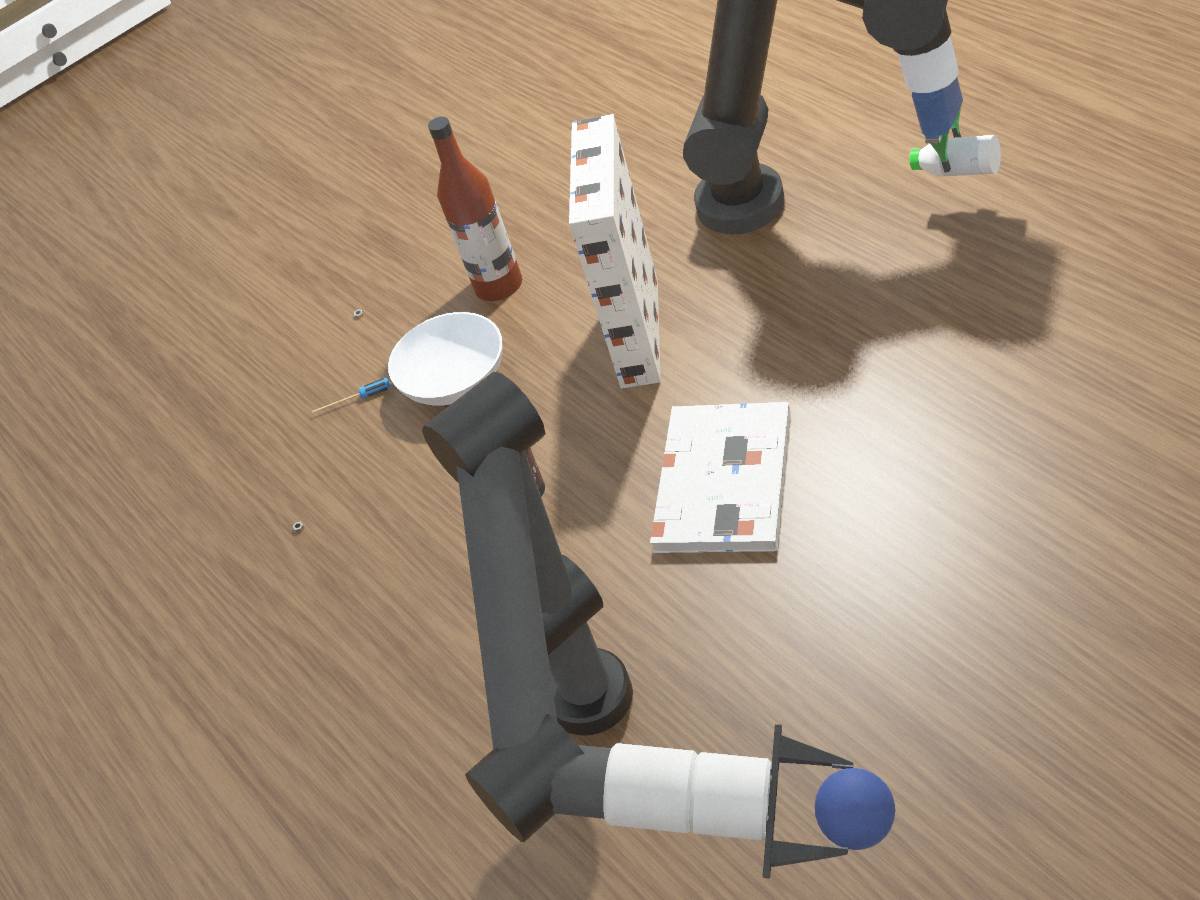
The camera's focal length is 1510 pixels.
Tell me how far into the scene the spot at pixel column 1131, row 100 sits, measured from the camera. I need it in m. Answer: 2.23 m
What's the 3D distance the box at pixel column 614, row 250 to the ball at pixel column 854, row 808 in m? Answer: 0.88 m
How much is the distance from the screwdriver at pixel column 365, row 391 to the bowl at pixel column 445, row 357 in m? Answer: 0.13 m
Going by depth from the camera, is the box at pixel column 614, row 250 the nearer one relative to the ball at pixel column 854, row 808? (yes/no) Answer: No
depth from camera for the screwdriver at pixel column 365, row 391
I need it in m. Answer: 2.17 m
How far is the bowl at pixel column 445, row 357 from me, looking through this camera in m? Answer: 2.19 m
